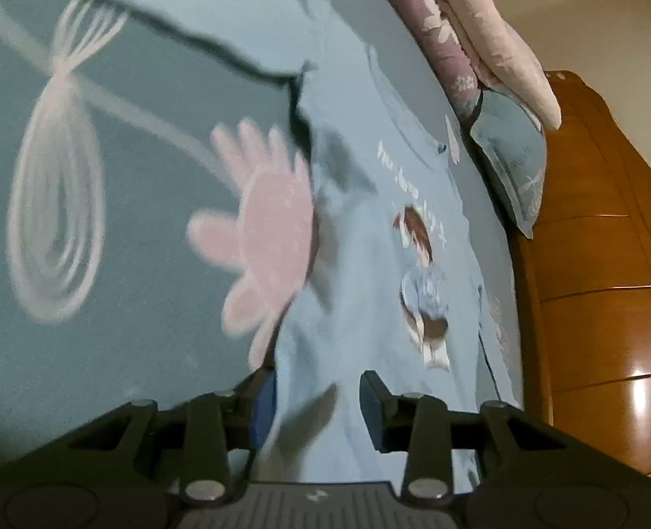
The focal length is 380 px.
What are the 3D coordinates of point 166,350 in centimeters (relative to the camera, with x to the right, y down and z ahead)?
(-5.1, 2.7, 11.2)

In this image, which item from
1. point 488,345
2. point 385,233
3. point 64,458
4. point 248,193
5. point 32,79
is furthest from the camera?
point 488,345

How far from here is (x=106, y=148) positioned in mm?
106

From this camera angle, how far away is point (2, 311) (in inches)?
2.74

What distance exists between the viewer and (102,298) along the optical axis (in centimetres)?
9.7

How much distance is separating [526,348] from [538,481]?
0.98 m

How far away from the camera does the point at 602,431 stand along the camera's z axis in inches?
26.61

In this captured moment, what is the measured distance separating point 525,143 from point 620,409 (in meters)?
0.72

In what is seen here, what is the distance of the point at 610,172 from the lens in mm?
1015

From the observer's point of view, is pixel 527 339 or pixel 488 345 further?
pixel 527 339

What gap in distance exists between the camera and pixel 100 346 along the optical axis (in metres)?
0.09

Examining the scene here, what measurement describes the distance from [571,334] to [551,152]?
2.207ft

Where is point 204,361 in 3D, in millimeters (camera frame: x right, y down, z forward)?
(-42, 33, 123)

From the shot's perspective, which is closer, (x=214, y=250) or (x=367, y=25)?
(x=214, y=250)

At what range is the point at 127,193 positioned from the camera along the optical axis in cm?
11.1

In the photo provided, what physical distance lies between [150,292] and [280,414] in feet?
0.23

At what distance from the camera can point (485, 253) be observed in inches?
26.68
